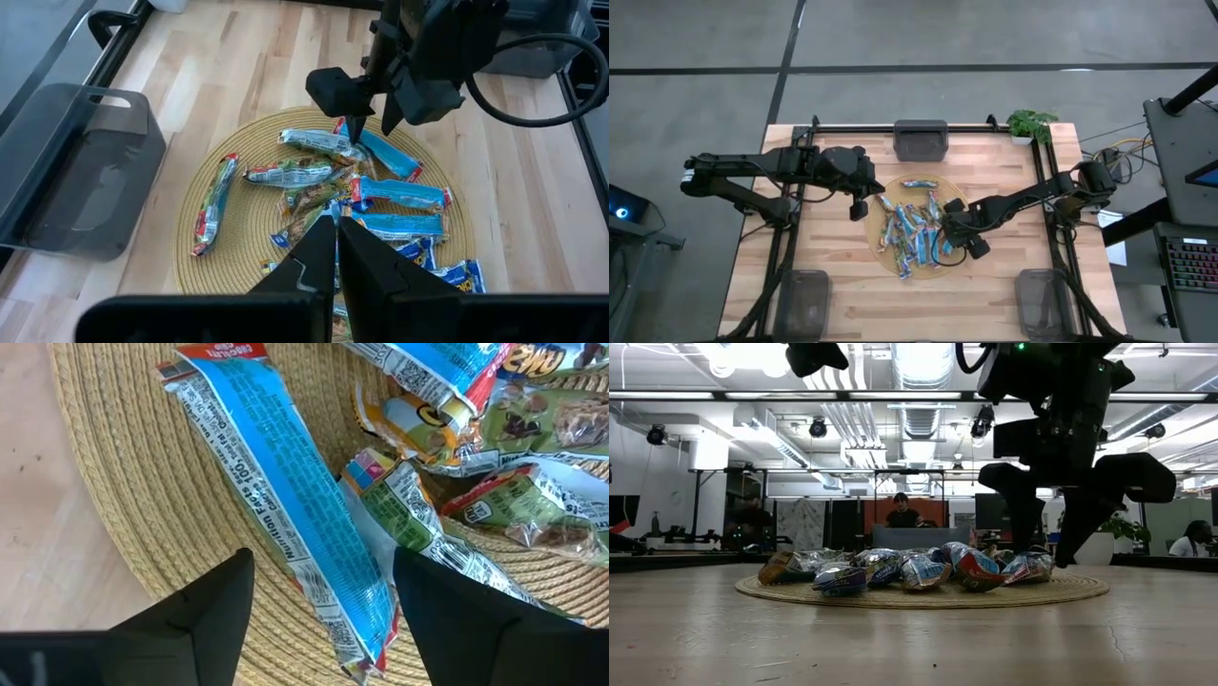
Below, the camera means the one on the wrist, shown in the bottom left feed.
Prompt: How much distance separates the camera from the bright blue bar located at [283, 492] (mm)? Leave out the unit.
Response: 93

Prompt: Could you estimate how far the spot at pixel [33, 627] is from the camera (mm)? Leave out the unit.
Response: 110

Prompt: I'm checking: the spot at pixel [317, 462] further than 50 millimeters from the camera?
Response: yes

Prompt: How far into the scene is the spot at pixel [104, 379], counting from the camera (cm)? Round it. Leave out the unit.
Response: 10

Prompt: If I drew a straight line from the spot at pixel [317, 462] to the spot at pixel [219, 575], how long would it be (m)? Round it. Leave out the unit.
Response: 0.04

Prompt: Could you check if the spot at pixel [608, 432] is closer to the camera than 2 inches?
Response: no

